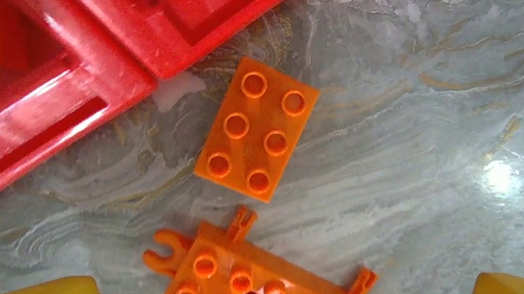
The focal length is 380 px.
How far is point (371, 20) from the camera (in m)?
0.157
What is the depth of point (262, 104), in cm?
14.0
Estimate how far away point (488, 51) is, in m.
0.165
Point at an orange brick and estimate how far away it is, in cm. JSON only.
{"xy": [266, 106], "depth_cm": 14.1}
